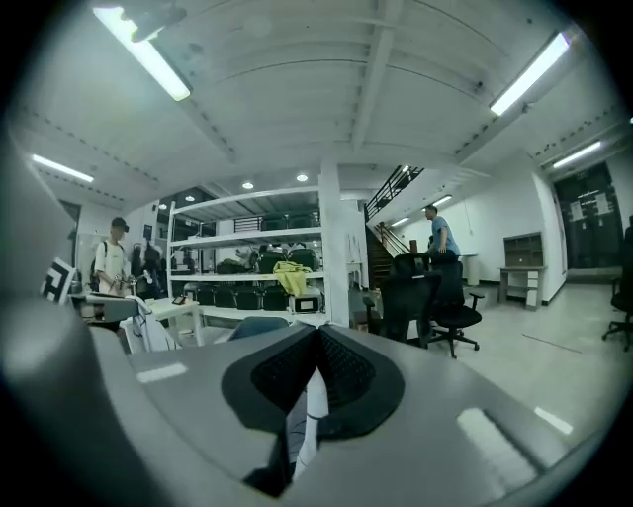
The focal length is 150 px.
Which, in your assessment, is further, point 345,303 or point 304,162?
point 304,162

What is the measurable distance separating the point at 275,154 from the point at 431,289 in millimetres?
2511

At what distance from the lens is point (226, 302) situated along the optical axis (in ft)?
4.917

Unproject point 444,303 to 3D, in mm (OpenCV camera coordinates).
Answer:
(1461, 611, 1383)

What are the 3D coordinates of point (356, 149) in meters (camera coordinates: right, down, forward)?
(0.539, -1.440, 1.853)

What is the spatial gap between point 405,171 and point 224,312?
5.356 meters

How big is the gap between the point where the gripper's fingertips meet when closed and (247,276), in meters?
1.419

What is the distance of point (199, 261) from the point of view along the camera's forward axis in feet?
6.207

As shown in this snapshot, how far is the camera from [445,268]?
150.8 centimetres

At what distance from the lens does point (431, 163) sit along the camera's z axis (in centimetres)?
189.5

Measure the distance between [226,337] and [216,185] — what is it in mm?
7220

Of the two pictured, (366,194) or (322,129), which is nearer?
(322,129)

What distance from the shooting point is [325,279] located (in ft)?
4.443

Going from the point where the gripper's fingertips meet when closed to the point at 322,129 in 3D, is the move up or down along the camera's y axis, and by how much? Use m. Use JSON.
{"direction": "up", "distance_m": 1.665}

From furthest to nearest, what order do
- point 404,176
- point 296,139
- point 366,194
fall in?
point 366,194 > point 404,176 > point 296,139

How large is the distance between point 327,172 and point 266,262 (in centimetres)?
141.1

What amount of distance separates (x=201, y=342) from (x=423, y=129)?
3800 mm

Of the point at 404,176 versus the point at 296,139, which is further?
the point at 404,176

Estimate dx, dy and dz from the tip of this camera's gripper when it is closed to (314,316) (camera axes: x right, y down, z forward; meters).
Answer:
(-0.035, 0.572, 1.255)

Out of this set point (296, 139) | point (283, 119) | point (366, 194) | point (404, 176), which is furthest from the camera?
point (366, 194)

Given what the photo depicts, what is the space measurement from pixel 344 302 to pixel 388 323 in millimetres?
694

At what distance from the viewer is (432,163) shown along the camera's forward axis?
189.4 centimetres

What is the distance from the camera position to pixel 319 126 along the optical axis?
1.615 m

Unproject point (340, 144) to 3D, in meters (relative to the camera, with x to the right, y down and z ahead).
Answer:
(0.329, -1.580, 1.936)

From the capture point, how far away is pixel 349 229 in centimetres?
404.4

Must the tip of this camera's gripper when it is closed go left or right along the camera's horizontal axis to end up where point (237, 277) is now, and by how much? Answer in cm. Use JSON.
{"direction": "left", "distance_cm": 77.8}

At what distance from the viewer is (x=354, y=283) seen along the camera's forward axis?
423.8 cm
